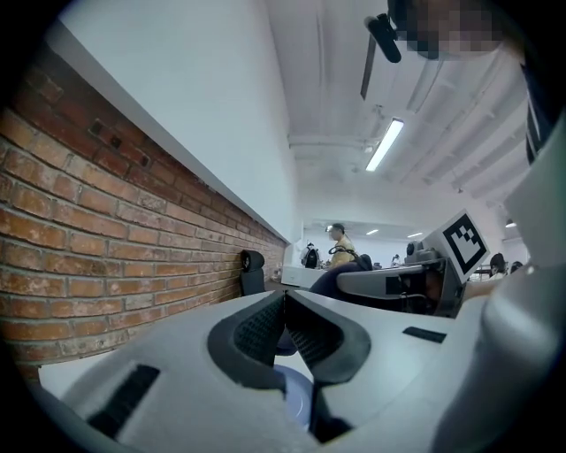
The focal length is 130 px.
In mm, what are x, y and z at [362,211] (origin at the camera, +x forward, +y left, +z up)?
(3063, -1975, 369)

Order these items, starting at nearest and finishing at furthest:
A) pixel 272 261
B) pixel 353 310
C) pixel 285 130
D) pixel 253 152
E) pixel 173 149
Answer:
pixel 353 310, pixel 173 149, pixel 253 152, pixel 285 130, pixel 272 261

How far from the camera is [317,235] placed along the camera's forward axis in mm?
4065

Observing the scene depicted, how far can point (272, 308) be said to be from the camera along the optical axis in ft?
0.289

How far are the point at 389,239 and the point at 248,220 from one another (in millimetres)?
5510

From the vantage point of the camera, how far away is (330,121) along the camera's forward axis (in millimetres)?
1706

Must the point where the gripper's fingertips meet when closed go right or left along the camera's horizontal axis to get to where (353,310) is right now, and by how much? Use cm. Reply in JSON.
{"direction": "right", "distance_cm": 3.6}

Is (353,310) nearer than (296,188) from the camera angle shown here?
Yes

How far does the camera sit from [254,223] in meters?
1.256

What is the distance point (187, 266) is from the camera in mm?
518

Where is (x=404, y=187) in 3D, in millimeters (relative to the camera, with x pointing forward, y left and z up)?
(2878, -3357, 1095)

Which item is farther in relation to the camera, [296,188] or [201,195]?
[296,188]

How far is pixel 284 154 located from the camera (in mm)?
1618

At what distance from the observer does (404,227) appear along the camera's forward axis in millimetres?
2956

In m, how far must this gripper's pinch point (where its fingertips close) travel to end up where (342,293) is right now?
0.085

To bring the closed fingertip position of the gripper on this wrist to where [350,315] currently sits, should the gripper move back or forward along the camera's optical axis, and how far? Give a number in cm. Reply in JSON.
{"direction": "back", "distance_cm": 4.5}

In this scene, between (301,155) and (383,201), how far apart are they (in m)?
2.439

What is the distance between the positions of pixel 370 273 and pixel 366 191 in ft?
12.155

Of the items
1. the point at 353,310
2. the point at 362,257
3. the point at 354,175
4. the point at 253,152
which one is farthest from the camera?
the point at 354,175

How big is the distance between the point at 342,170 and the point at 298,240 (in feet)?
6.597

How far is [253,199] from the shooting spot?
0.864 meters

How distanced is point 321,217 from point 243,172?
2.771 m

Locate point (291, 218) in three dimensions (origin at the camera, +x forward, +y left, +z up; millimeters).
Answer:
(2560, -157, 147)

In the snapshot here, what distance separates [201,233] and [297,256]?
2874 mm

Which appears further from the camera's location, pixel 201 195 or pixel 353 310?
pixel 201 195

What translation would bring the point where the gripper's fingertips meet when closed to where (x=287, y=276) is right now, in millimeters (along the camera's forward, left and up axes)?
(1575, -52, -599)

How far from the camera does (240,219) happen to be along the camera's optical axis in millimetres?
996
